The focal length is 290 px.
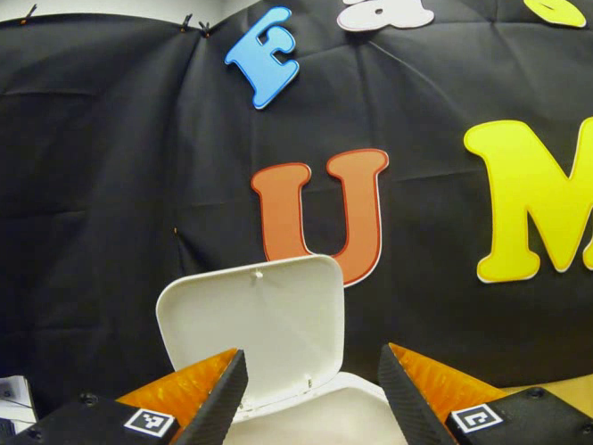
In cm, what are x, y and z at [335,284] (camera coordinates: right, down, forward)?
(4.0, 7.2, 28.5)

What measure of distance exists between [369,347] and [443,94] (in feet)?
1.878

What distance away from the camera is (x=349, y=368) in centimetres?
54.9

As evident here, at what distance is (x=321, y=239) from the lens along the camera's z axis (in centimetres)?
55.7

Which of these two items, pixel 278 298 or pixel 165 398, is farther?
pixel 278 298

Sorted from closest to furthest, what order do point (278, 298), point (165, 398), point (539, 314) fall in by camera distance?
point (165, 398), point (278, 298), point (539, 314)

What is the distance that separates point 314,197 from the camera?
56.4 cm

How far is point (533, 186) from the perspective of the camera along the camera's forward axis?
0.336 meters

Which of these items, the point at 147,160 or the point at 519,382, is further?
the point at 147,160

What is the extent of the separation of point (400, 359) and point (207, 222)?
62.9 centimetres

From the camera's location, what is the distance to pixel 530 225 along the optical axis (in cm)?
34.4

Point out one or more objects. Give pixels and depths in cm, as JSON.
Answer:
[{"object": "lid", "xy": [254, 326], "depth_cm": 24.2}]

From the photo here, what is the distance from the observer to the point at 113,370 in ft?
1.904

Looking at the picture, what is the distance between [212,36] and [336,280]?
0.986 metres

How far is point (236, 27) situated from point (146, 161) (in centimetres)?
54.6

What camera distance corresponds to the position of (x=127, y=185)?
652 millimetres

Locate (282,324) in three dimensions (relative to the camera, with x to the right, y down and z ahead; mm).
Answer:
(-15, 110, 257)

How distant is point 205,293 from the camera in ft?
0.711
